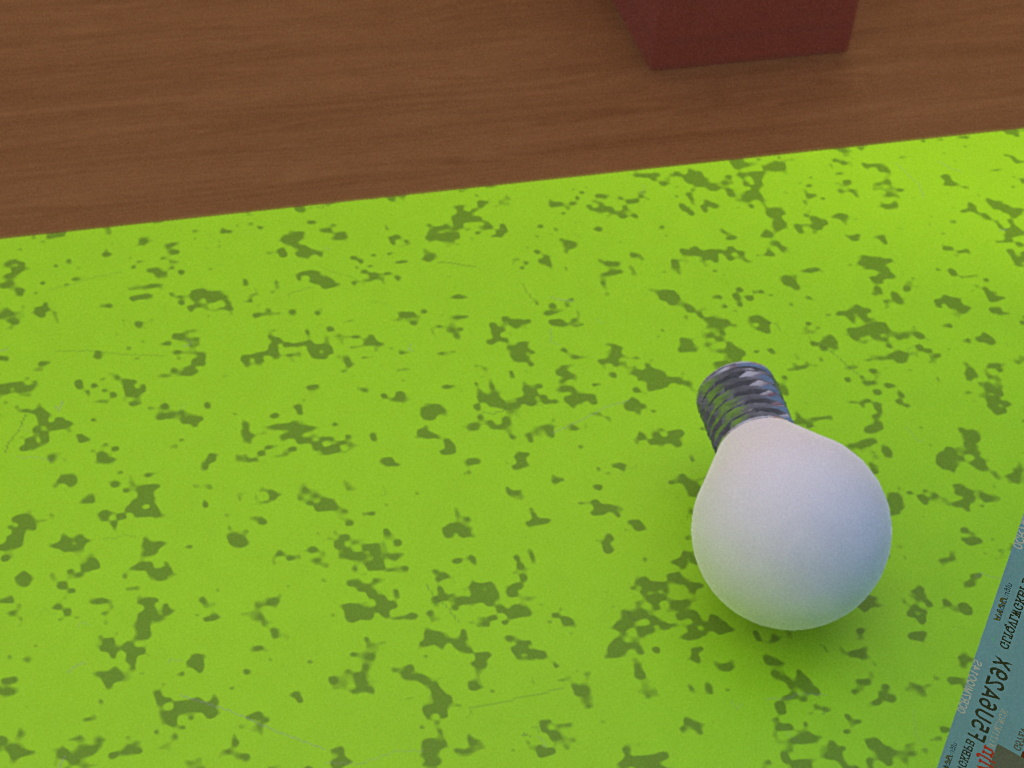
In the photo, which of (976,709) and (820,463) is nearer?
(976,709)

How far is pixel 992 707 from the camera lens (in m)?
0.463

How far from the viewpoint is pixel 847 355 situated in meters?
0.739

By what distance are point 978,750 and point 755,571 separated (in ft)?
0.483

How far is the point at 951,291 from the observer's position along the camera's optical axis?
2.519ft

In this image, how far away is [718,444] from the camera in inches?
25.97

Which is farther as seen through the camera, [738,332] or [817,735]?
[738,332]

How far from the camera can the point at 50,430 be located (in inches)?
26.91

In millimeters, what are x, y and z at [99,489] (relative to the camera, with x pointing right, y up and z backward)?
(-124, -32, -667)

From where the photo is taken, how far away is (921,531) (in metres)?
0.682

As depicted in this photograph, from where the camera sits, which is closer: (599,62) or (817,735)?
(817,735)

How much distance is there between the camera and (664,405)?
714mm

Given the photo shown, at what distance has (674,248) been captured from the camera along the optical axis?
77.3cm

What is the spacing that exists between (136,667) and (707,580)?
0.163m

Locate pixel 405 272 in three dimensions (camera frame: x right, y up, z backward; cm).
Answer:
(-3.6, 3.8, -75.2)

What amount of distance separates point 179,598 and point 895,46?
1.867 m

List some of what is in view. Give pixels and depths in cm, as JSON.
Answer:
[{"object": "bulb", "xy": [783, 509], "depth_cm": 61.1}]
